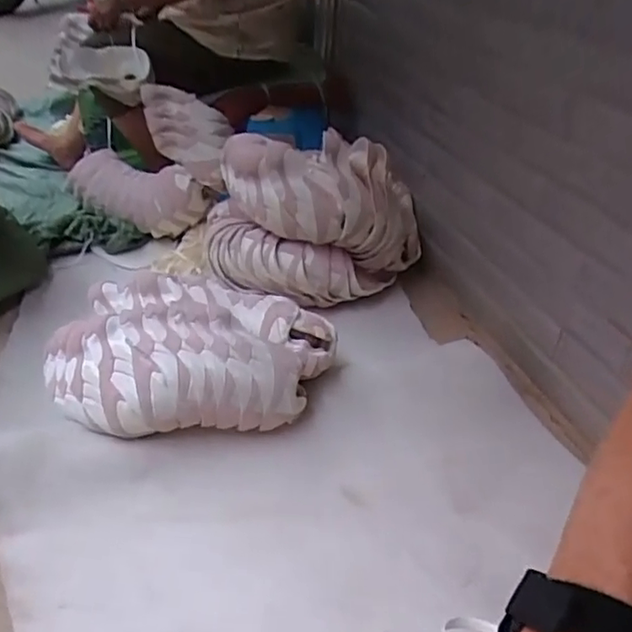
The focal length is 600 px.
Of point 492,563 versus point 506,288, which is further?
point 506,288

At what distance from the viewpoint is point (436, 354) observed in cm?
107.6

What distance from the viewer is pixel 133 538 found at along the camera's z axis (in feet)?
2.576

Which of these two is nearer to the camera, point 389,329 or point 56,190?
point 389,329

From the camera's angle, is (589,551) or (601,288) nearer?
(589,551)

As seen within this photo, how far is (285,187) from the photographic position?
110.3 centimetres

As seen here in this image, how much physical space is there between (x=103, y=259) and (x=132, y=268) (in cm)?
9.6

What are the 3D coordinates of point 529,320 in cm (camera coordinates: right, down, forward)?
(36.7, 0.8, 102.7)

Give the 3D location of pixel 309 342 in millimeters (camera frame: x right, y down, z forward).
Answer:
(-10, 43, 959)

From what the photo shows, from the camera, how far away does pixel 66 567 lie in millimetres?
754

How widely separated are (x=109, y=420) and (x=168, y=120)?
0.748m

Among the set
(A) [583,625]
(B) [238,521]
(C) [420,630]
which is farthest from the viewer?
(B) [238,521]

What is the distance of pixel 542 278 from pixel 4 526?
3.031 ft

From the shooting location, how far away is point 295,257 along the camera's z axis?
1.168m

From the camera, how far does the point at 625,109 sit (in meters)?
0.935

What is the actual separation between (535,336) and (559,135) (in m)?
0.330

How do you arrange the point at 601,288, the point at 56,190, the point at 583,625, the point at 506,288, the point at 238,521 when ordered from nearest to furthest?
the point at 583,625 < the point at 238,521 < the point at 601,288 < the point at 506,288 < the point at 56,190

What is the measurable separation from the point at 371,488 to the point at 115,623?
373 millimetres

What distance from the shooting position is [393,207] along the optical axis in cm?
120.6

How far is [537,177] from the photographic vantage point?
1.033 m

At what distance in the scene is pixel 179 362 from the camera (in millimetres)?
856

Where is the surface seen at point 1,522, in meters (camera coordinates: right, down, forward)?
(-0.423, 0.278, 0.803)

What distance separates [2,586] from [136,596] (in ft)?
0.582
